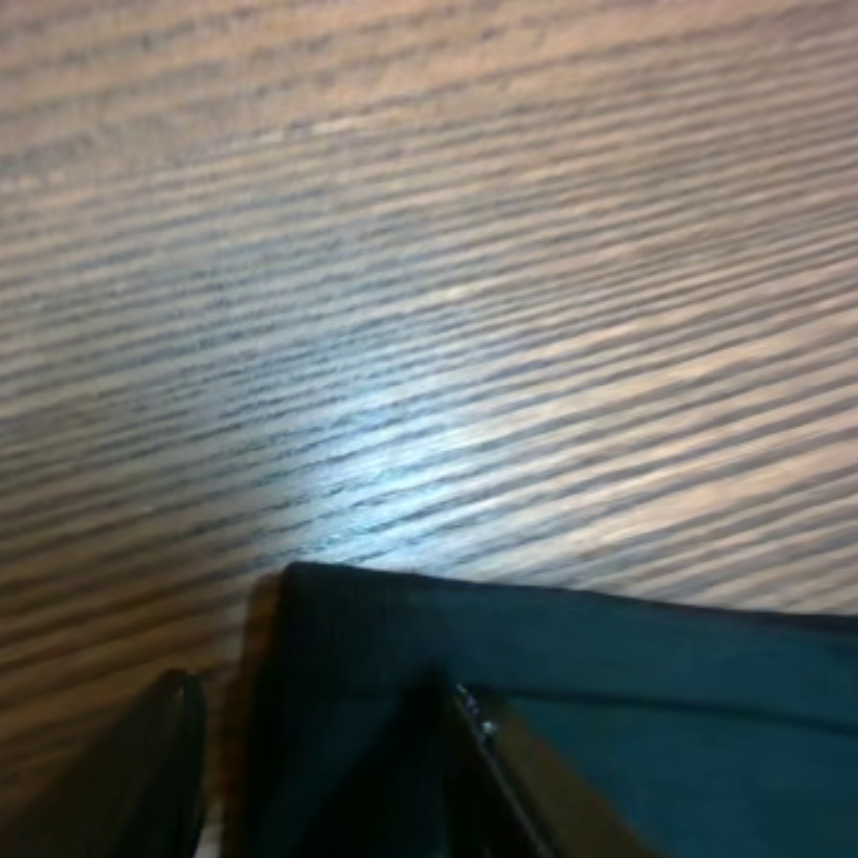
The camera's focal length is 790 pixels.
Viewed through the wrist-mounted camera, the fabric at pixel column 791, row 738 is displaced vertically from the gripper's boresight by 22 millimetres down.
For the fingertips to be even with the fabric, the arm must advance 16 millimetres.
With respect to the gripper tips, the lateral displacement of the fabric is 72 millimetres right.
